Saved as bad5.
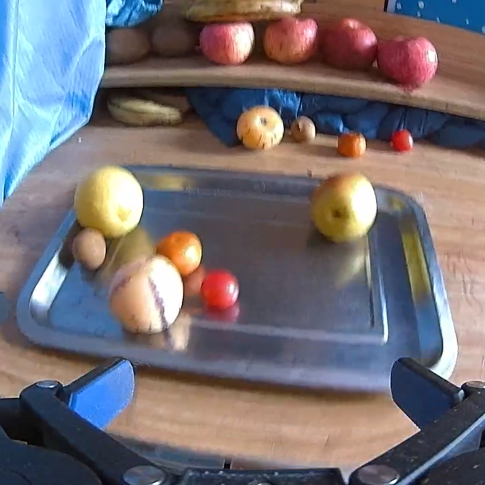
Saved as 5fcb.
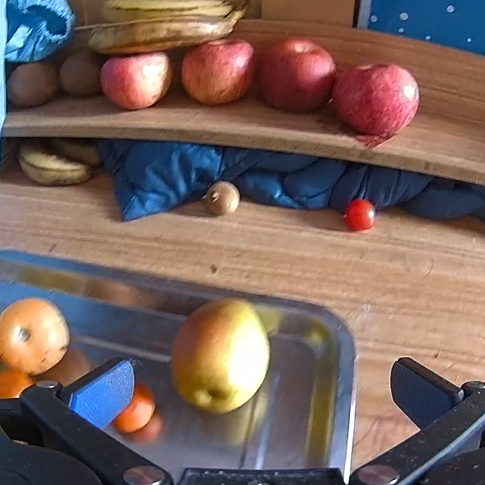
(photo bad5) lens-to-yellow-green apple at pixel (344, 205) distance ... 28.6 centimetres
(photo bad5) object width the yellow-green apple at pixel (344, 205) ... 5.2 centimetres
